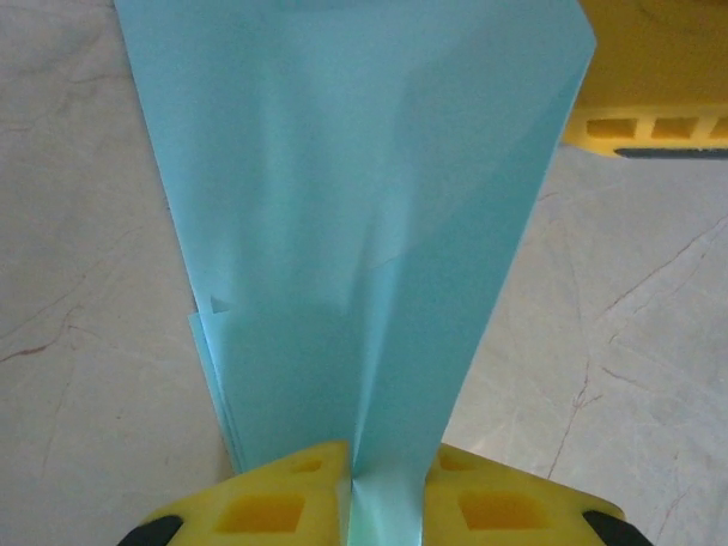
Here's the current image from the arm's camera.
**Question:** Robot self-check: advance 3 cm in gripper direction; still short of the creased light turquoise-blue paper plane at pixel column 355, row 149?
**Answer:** Yes.

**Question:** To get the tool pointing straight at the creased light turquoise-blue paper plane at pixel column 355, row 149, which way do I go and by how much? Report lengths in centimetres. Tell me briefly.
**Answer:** The move is 0.6 cm left and 5.4 cm up.

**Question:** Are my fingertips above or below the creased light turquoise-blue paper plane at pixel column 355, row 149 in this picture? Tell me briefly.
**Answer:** The fingertips appear below the creased light turquoise-blue paper plane at pixel column 355, row 149 in the picture.

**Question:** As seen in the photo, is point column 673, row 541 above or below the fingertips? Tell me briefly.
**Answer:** In the photo, point column 673, row 541 is below the fingertips.

